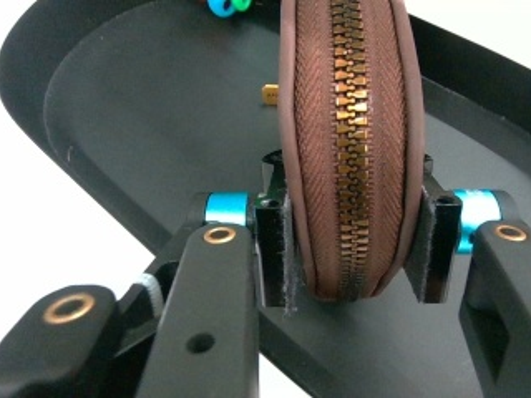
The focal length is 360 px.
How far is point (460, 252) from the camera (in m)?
0.087
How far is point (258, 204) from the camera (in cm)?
8.4
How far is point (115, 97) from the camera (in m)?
0.184
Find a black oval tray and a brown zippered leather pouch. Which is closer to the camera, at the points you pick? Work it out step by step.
Black oval tray: at (133, 78), depth ≈ 19.1 cm
Brown zippered leather pouch: at (350, 92), depth ≈ 7.8 cm
Depths: 7.8 < 19.1
Closer: brown zippered leather pouch
